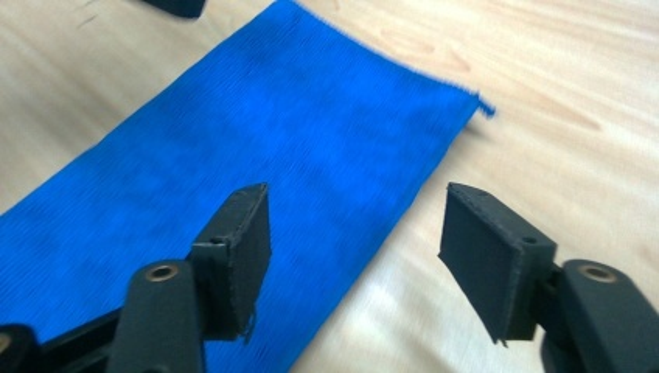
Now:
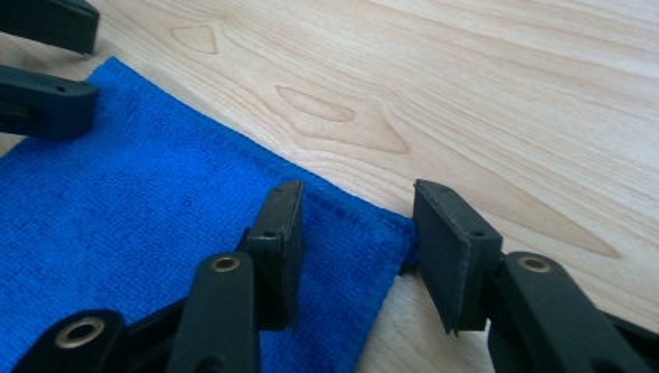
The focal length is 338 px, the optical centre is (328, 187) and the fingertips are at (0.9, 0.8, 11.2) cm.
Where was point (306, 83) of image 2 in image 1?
[401, 30]
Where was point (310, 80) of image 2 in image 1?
[403, 28]
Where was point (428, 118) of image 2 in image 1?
[483, 54]
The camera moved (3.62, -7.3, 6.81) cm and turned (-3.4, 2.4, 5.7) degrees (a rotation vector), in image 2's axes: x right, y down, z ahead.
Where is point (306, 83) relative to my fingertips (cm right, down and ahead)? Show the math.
Same point in image 1: (401, 30)
Lens distortion: small
With the camera's turn undone = (401, 30) rotated by (3.4, -2.4, -5.7) degrees = (371, 0)
Parallax in y = 0 - 83 = -83 px
Pixels from centre = 0 - 187 = -187 px
Depth = (focal length · move down - pixels from centre · move ahead) / parallax = (338 · (-7.3) - (-187) · 6.81) / (-83) = (-2467.4 - (-1273.47)) / (-83) = -1193.93 / (-83) = 14.4 cm
Right of the camera = (x - centre x) · depth / focal length = (306 - 328) · 14.4 / 338 = -0.9 cm
Down from the camera = (y - centre y) · depth / focal length = (83 - 187) · 14.4 / 338 = -4.4 cm
From the fingertips = (right, down, depth) - fingertips = (-0.9, -4.4, 14.4) - (0.9, 0.8, 11.2) = (-1.8, -5.2, 3.2) cm
Between the fingers? no
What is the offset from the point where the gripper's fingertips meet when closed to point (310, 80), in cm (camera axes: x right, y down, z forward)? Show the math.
Same point in image 1: (403, 28)
Lens distortion: small
With the camera's turn undone = (403, 28) rotated by (3.4, -2.4, -5.7) degrees = (373, -2)
Parallax in y = -2 - 80 = -82 px
Pixels from centre = -2 - 187 = -189 px
Depth = (focal length · move down - pixels from centre · move ahead) / parallax = (338 · (-7.3) - (-189) · 6.81) / (-82) = (-2467.4 - (-1287.09)) / (-82) = -1180.31 / (-82) = 14.4 cm
Right of the camera = (x - centre x) · depth / focal length = (310 - 328) · 14.4 / 338 = -0.8 cm
Down from the camera = (y - centre y) · depth / focal length = (80 - 187) · 14.4 / 338 = -4.6 cm
From the fingertips = (right, down, depth) - fingertips = (-0.8, -4.6, 14.4) - (0.9, 0.8, 11.2) = (-1.7, -5.4, 3.2) cm
Between the fingers? no
